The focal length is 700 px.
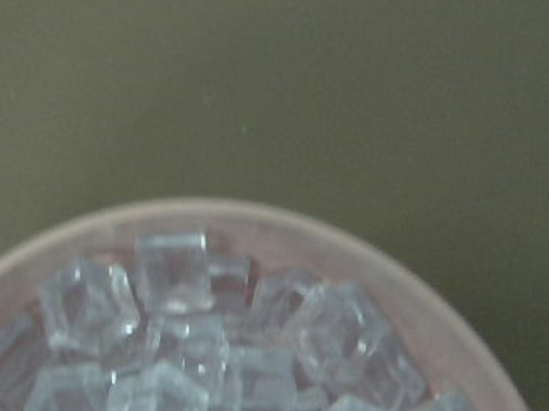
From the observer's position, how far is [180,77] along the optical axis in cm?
30.5

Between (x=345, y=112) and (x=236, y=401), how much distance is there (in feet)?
0.422

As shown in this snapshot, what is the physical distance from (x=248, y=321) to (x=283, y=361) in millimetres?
19

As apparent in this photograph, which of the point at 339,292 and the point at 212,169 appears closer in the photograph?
the point at 339,292

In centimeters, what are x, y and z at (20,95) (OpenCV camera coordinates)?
(-11.2, -4.9, 30.4)

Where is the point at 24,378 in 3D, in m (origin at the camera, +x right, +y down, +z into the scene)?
(-0.094, 0.066, 0.262)

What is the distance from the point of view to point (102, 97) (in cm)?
30.4

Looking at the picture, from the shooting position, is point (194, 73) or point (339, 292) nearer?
point (339, 292)

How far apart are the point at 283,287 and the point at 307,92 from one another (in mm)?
89

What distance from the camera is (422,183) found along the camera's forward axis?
0.300m

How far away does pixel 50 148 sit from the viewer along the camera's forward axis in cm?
30.2

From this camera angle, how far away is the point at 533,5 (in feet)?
1.006

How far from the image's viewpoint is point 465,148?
0.989 ft

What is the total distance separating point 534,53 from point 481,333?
0.120 meters

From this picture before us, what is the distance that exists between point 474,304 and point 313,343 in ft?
0.256

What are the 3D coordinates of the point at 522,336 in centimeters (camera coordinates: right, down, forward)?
(10.0, 5.3, 29.4)

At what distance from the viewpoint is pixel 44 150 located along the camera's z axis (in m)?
0.302

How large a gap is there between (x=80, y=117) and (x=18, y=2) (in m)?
0.061

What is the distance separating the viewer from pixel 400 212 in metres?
0.299

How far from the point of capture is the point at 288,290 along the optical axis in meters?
0.263
